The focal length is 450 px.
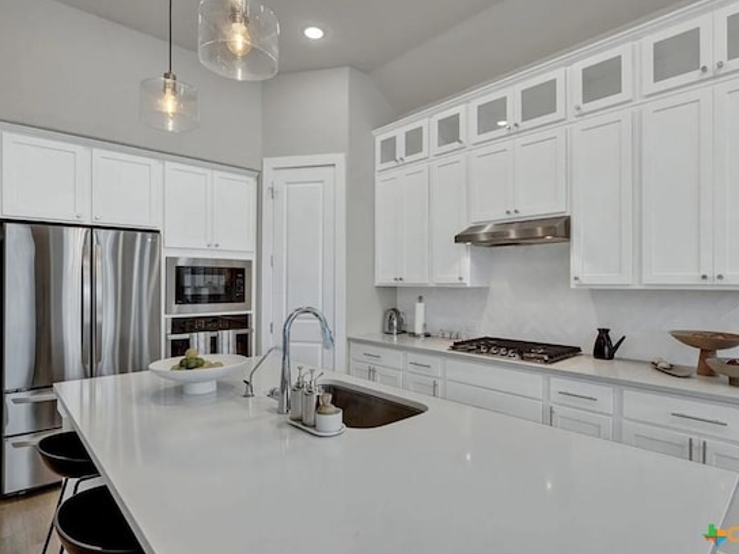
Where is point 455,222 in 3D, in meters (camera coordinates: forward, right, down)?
(3.45, 0.67, -0.43)

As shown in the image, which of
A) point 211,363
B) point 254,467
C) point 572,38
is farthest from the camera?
point 572,38

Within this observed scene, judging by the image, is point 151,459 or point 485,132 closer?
point 151,459

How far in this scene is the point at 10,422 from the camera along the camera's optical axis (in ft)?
9.60

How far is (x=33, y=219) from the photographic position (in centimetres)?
303

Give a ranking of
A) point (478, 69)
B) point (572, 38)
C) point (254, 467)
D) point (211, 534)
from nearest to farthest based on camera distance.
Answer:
point (211, 534) < point (254, 467) < point (572, 38) < point (478, 69)

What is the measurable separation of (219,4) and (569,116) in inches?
82.5

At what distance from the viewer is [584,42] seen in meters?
3.03

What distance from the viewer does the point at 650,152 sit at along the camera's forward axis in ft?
7.84

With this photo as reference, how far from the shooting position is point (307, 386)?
1.58m

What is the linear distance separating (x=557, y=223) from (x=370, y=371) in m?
1.90

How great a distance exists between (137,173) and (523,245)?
3.02 meters

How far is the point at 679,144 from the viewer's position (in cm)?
229

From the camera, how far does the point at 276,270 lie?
4.14 meters

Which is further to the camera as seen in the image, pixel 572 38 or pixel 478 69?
pixel 478 69

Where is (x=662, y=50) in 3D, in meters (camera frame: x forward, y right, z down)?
(2.37, 1.60, -1.24)

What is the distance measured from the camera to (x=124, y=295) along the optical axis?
11.0 feet

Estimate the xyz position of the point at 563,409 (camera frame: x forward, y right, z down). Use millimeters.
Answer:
(2503, 1101, 752)

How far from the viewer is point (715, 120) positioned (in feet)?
7.11

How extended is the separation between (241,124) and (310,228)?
1162mm

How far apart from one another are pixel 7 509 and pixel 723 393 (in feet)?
13.0

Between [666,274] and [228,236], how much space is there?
11.0 ft
